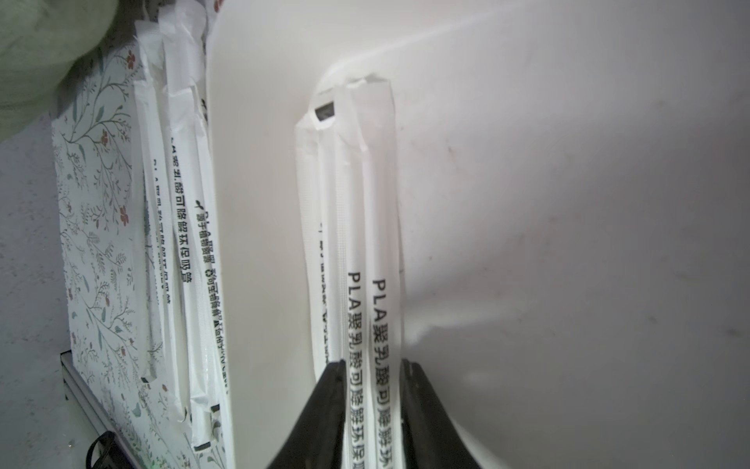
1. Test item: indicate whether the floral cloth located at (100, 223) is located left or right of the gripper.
Left.
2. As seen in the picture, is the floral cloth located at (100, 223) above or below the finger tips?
Above.
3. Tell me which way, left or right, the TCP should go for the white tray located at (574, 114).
Right.
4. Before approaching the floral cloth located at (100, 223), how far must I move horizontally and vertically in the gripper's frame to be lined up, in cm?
Left 29.7 cm / down 3.3 cm.
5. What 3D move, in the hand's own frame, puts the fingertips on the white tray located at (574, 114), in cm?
Right 5.4 cm / up 8.2 cm / forward 1.3 cm.
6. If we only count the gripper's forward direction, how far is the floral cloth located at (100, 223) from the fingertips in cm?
19.1 cm.
